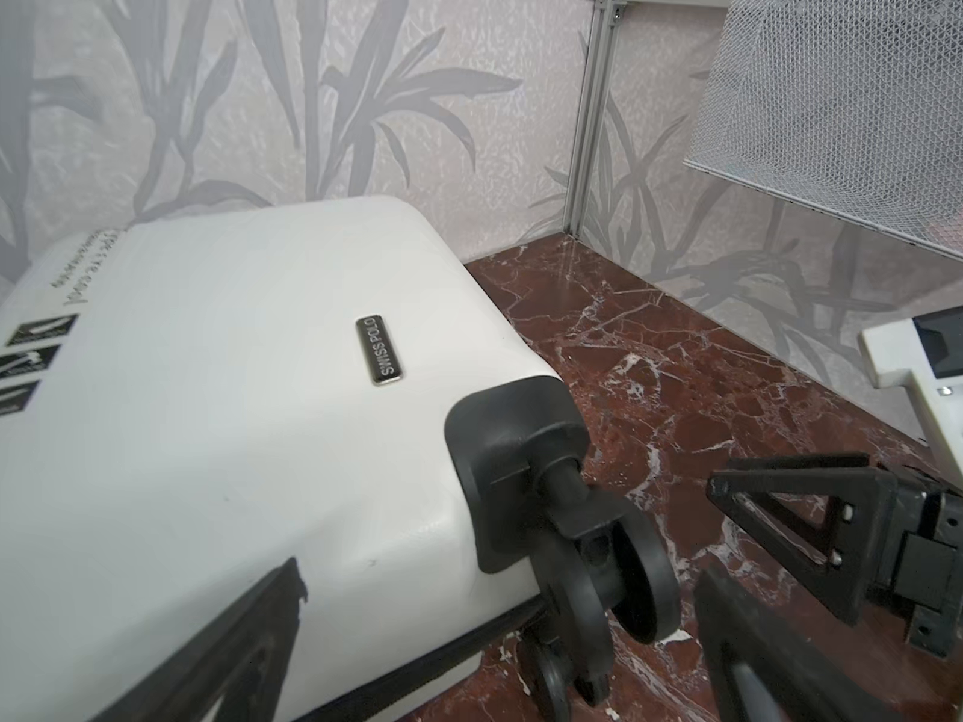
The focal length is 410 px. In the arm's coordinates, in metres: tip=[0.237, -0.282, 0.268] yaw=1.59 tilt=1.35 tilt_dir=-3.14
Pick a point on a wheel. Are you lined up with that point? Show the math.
Wheel: at (647, 612)
Going straight down, the gripper lands at: (484, 649)
Error right in the image ≈ 0.060 m
Error up in the image ≈ 0.018 m
Image right, in the arm's axes = (cos(yaw), sin(yaw)) = (cos(1.59), sin(1.59)) = (-0.019, 1.000)
Image up, in the arm's axes = (-sin(yaw), cos(yaw)) = (-1.000, -0.019)
Move = error right × image right + error up × image up = 0.060 × (-0.019, 1.000) + 0.018 × (-1.000, -0.019) = (-0.019, 0.060) m
New position = tip + move = (0.237, -0.282) + (-0.019, 0.060) = (0.218, -0.222) m
Length of the move = √((-0.019)² + 0.060²) = 0.063 m
Lined up (within 0.02 m)? 0.063 ≥ 0.02, so no
